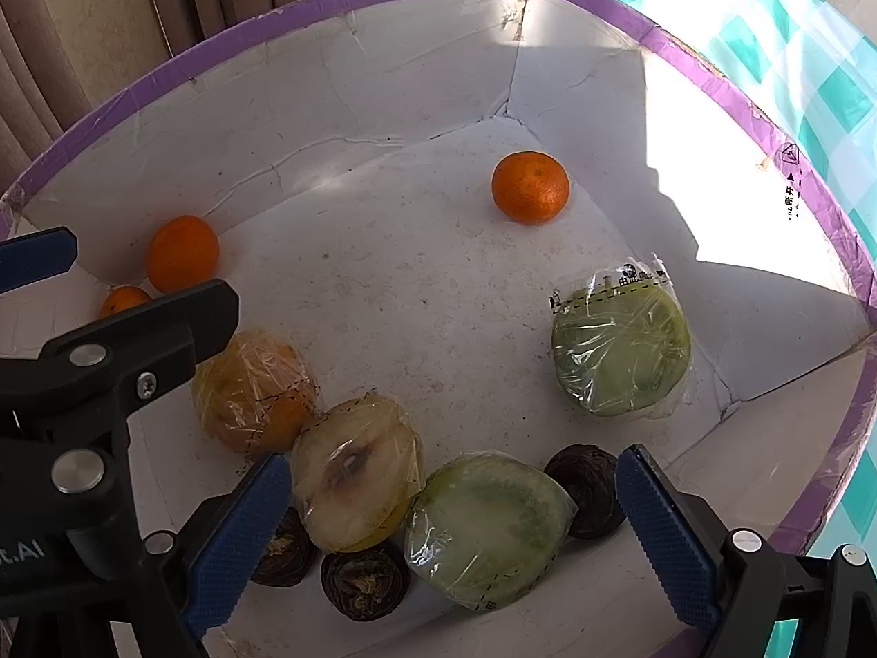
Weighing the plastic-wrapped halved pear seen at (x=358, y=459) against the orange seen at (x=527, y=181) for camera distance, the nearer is the plastic-wrapped halved pear.
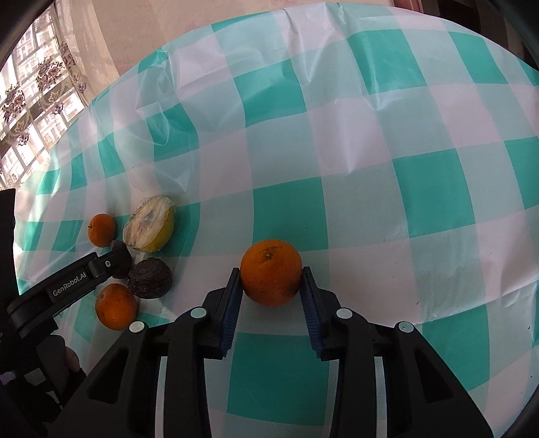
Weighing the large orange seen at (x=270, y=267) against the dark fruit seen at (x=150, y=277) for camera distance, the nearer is the large orange.
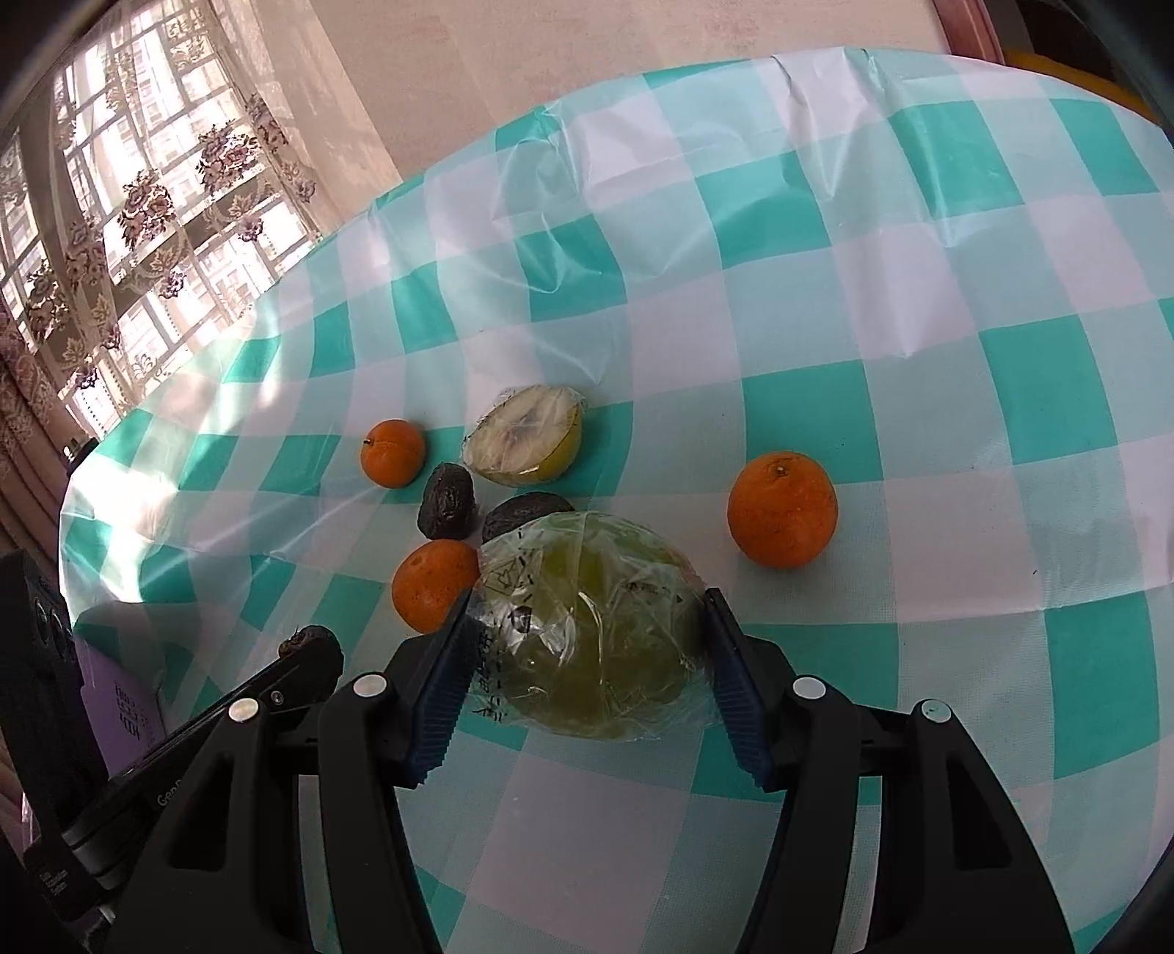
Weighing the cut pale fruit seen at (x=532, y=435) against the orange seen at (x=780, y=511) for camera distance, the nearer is the orange.
